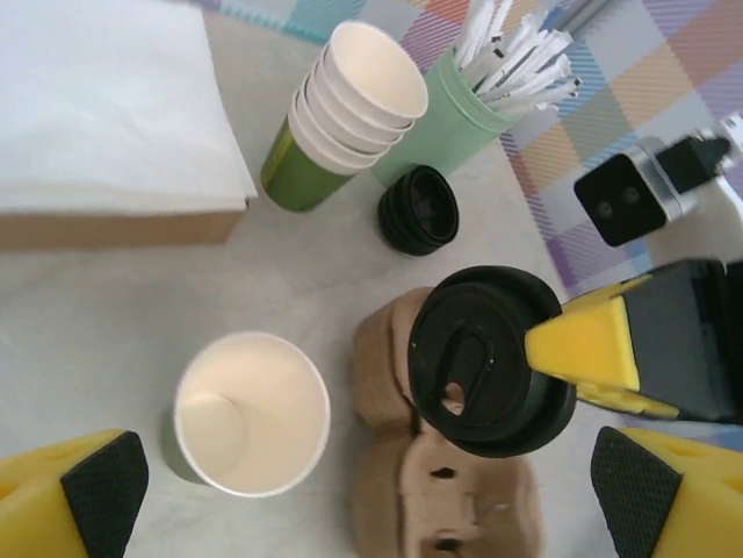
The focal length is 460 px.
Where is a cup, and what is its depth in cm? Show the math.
Pixel: (375, 76)
Endpoints: (332, 34), (416, 118)
Apparent size = sqrt((416 - 332)^2 + (118 - 34)^2) = 119 px
Real size ≈ 8.3 cm
Distance from the camera = focal length * real size / apparent size = 460 * 8.3 / 119 = 32.1 cm
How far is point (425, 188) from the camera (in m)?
0.519
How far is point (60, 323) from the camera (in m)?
0.307
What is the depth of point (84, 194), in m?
0.287
